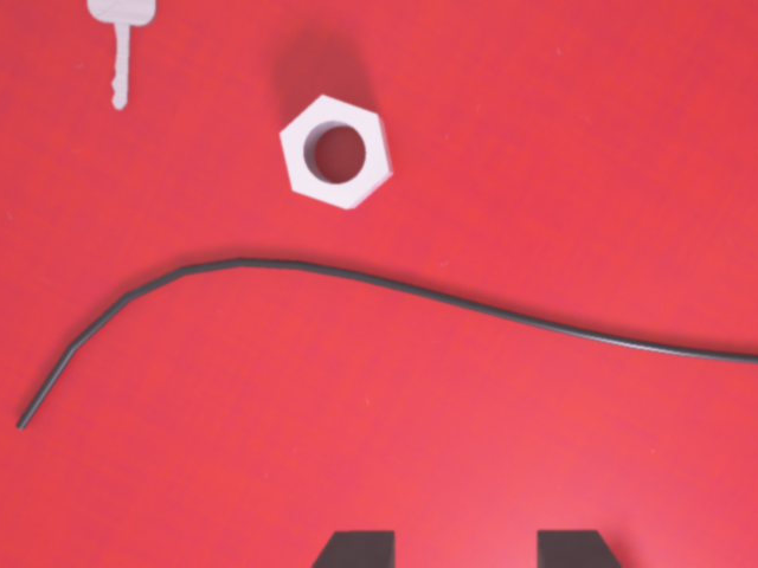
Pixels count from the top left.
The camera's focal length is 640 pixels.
> Report the horizontal and vertical correction that brings the gripper in line with the nut near (308, 137).
A: 6.2cm to the left, 9.0cm up
B: 6.2cm to the right, 9.0cm up
C: 6.2cm to the right, 9.0cm down
D: 6.2cm to the left, 9.0cm down
A
> Is the target, the key near (123, 24), left or right of where the fingers are?
A: left
B: right
A
> In this image, is the point at (495, 512) less than 8.9cm from the tips of the fingers?
A: No
B: Yes
A
> Are my fingertips within 20cm of the point at (106, 252)?
A: No
B: Yes
A
> Project the fingertip-to-key near (123, 24) vector onto the approach axis: how long is it?
A: 16.7cm
B: 24.4cm
C: 11.5cm
A
> Determine the axial distance between the fingertips and the nut near (308, 137).
A: 27.9cm
B: 88.1cm
C: 15.7cm
D: 49.5cm
C
